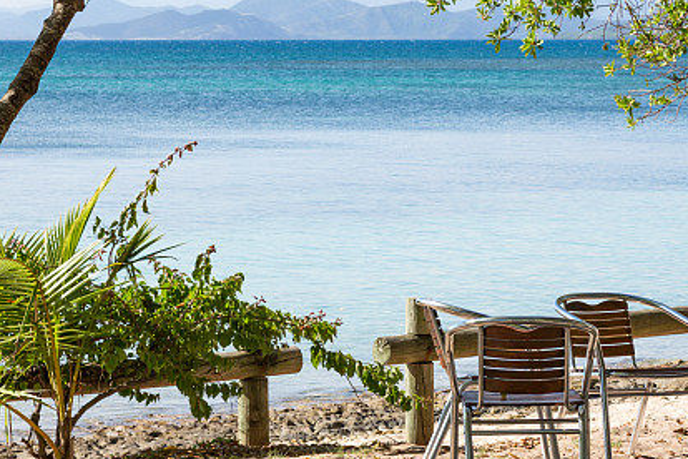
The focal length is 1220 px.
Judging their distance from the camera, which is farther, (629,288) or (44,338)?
(629,288)

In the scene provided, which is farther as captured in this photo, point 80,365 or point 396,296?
point 396,296

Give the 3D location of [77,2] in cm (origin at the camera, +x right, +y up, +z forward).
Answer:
(-86, 74, 402)

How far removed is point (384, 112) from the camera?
45944 millimetres

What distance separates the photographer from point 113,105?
49.8m

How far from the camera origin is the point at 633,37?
948cm

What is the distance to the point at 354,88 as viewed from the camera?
190 ft

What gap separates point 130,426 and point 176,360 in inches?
104

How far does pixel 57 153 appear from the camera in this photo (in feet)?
104

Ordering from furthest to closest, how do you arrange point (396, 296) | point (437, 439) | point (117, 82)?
point (117, 82), point (396, 296), point (437, 439)

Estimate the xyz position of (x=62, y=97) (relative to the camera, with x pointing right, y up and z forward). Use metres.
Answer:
(-11.93, 5.65, 53.09)

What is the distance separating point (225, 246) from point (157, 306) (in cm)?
1070

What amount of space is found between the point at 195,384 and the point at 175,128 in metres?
33.9

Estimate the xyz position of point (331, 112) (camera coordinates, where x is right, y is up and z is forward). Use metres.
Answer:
(-0.46, 4.43, 46.17)

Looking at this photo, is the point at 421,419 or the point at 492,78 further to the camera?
the point at 492,78

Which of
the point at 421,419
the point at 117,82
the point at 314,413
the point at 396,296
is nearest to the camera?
the point at 421,419

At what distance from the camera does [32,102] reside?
51070 millimetres

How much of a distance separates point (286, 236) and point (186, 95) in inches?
1465

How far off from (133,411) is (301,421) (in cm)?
134

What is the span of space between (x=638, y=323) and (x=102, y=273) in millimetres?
3350

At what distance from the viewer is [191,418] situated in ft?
30.7

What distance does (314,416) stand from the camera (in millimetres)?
9502

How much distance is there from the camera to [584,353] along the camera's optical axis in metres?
6.54
